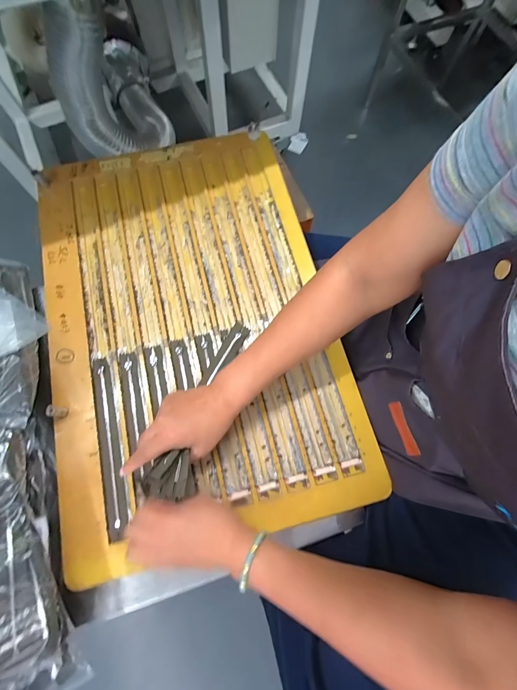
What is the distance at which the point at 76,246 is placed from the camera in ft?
1.701

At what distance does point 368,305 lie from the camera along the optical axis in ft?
1.120

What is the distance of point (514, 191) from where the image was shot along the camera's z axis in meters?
0.180

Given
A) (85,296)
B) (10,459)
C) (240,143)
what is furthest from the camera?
(240,143)

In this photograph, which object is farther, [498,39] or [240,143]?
[498,39]

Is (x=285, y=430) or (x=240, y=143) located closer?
(x=285, y=430)

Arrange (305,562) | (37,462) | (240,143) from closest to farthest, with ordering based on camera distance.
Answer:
(305,562) → (37,462) → (240,143)

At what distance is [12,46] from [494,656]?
2341 mm

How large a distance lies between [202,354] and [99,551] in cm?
29.6

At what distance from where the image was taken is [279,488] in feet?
1.325

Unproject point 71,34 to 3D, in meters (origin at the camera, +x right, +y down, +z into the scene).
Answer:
(-0.391, -0.646, 0.621)

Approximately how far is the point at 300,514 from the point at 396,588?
0.455ft

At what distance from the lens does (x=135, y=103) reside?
3.462ft

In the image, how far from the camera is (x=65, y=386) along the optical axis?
0.441 meters

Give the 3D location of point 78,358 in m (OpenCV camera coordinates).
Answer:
(-0.284, 0.022, 0.457)

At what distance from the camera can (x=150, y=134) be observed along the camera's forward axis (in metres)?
0.987

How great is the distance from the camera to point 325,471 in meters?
0.414

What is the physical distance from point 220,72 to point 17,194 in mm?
1036

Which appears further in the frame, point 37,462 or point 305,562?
point 37,462

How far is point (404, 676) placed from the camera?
224 millimetres

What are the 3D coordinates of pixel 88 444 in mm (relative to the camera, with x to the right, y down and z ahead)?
(-247, 145, 418)

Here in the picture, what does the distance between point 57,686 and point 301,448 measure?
14.69 inches

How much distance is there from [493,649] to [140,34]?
1.975 meters
